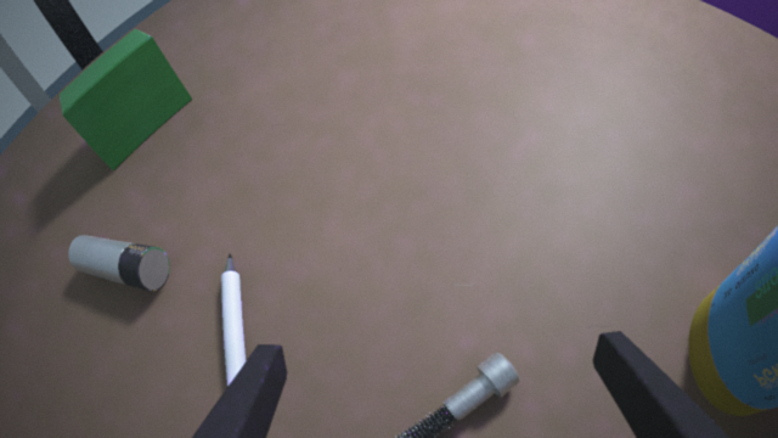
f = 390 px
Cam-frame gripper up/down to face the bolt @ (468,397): down
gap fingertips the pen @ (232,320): 3.7 inches
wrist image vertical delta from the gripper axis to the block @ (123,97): 2.7 inches up
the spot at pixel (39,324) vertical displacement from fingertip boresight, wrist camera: 2.3 inches down
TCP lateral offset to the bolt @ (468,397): 0.4 inches to the right
